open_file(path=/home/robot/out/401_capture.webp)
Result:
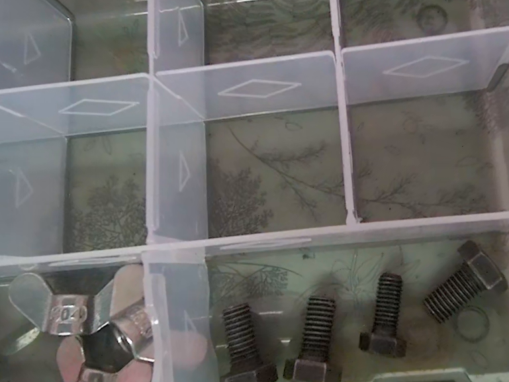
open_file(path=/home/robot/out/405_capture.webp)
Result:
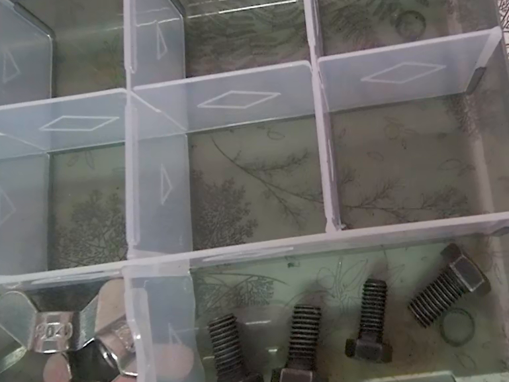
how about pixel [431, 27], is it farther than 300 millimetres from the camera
no
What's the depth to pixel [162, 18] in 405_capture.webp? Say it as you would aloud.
two hundred twenty-four millimetres
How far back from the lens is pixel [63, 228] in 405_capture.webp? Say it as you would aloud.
two hundred forty-eight millimetres
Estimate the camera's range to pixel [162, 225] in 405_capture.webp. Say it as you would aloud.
one hundred ninety-eight millimetres
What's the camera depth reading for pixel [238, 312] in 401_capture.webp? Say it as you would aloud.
one hundred ninety-seven millimetres
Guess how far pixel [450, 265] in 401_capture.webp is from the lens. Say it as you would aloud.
one hundred ninety-two millimetres
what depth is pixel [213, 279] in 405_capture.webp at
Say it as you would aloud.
two hundred twenty-two millimetres
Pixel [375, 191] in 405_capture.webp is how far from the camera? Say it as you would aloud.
two hundred nine millimetres
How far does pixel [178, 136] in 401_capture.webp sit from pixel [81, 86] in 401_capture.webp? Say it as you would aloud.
forty millimetres
